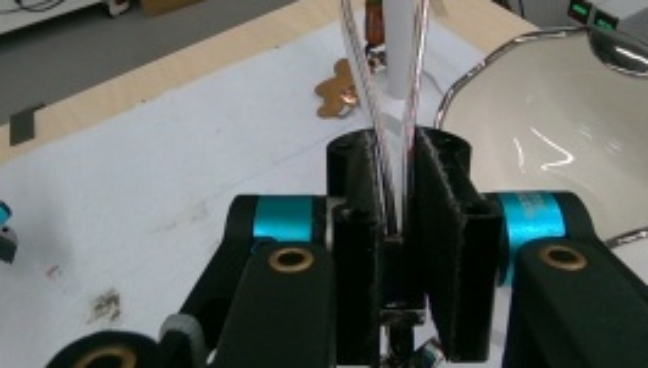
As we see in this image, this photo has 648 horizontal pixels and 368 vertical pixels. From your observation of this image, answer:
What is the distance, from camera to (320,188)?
363mm

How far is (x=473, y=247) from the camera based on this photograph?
0.08 meters

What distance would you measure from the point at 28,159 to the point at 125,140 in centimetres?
7.9

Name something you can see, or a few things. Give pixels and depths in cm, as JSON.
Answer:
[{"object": "spoon", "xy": [383, 10], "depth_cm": 34.8}]

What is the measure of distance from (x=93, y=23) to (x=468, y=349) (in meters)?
1.98

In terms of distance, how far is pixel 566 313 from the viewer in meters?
0.06

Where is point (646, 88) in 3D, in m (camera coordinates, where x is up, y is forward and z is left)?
(0.046, 0.247, -0.155)

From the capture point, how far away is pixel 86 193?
0.39 metres

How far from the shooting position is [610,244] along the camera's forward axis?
0.21 meters

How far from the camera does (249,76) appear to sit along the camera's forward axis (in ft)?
1.50

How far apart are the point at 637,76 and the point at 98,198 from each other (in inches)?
13.67

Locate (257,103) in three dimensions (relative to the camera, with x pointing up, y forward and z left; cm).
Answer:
(6.6, 43.1, 5.4)

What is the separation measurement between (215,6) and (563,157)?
5.502ft

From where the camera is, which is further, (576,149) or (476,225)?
(576,149)

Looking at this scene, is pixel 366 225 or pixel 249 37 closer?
pixel 366 225

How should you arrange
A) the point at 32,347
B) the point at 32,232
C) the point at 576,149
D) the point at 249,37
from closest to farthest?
the point at 576,149 < the point at 32,347 < the point at 32,232 < the point at 249,37

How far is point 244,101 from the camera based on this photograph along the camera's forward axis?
1.433ft

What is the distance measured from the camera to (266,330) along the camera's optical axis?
0.193 feet
